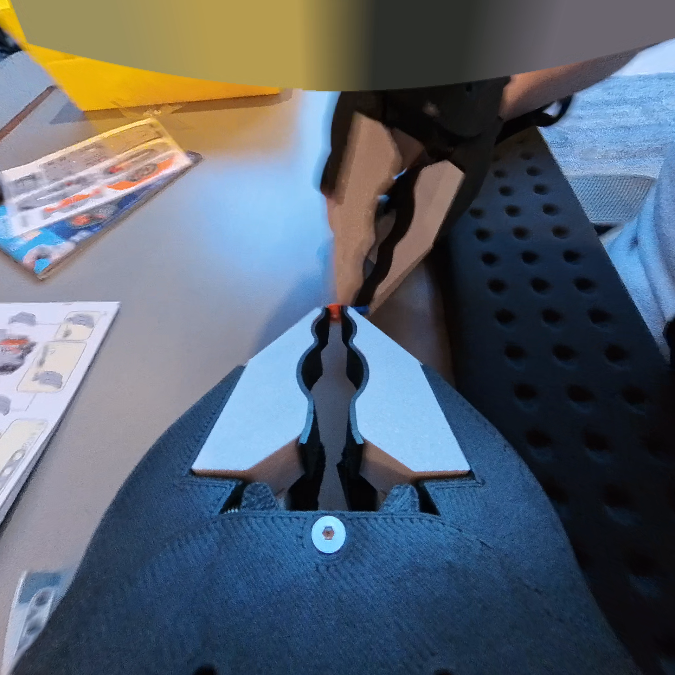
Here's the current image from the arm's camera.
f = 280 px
**depth of the grey table @ <219, 255>
A: 22.8 centimeters
B: 16.3 centimeters
C: 11.6 centimeters
D: 8.2 centimeters**
A

**What is the distance between the camera and the spot at <48, 529>?
A: 26.6 centimeters
B: 14.6 centimeters**
B

**Please tell me the depth of the spot at <92, 463> as seen from the camera.
A: 4.0 centimeters
B: 10.1 centimeters
C: 16.0 centimeters
D: 6.3 centimeters**
C

**What depth does the camera see the spot at <177, 287> at?
A: 46.8 centimeters
B: 21.7 centimeters**
B

**Distance from camera to the spot at <577, 228>: does it exceed 25 centimeters?
A: Yes
B: No**
B

**Work out which of the spot at <429, 125> and the spot at <530, 138> is closer to the camera.
A: the spot at <530, 138>
B: the spot at <429, 125>**
B

**What's the depth of the spot at <481, 427> in this frame?
A: 7.4 centimeters
B: 4.1 centimeters
C: 2.3 centimeters
D: 1.3 centimeters**
A

**How distant is the grey table @ <219, 255> from the spot at <429, 125>?
A: 17.0 centimeters
B: 68.7 centimeters
C: 34.2 centimeters
D: 137.9 centimeters**
A

